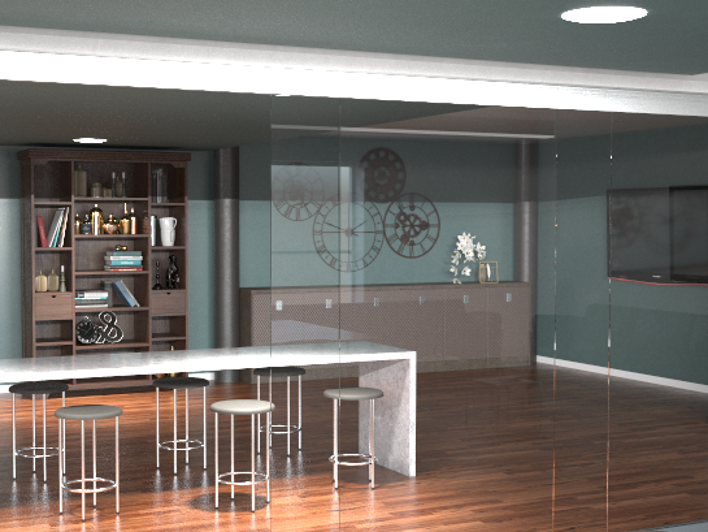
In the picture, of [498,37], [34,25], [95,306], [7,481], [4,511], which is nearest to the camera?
[34,25]

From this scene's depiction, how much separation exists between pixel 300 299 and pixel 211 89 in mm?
828

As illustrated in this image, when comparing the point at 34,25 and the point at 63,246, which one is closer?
the point at 34,25

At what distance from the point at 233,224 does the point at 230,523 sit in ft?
16.2

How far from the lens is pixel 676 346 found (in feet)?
16.6

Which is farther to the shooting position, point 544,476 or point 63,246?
point 63,246

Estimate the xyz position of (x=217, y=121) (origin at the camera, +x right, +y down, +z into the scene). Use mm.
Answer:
(-843, -890, 7094)

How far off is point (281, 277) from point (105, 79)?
3.08ft

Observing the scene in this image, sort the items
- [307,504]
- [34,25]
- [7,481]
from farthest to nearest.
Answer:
1. [7,481]
2. [307,504]
3. [34,25]

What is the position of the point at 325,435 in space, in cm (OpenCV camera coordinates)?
(-11, 63, 429)

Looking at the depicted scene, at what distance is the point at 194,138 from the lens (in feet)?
28.1

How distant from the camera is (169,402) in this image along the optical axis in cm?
898

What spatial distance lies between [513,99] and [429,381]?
3.82 feet

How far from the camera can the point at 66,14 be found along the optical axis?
11.1 feet

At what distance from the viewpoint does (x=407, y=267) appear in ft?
14.5

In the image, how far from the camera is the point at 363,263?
170 inches

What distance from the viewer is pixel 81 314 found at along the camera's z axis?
9.64 metres

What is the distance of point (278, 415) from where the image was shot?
4202 millimetres

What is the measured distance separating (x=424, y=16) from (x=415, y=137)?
1001 millimetres

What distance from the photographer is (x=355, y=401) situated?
4.33m

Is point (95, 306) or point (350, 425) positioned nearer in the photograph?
point (350, 425)

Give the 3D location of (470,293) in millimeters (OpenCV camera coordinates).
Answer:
(460, 108, 4554)

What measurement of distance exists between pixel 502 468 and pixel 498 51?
65.4 inches
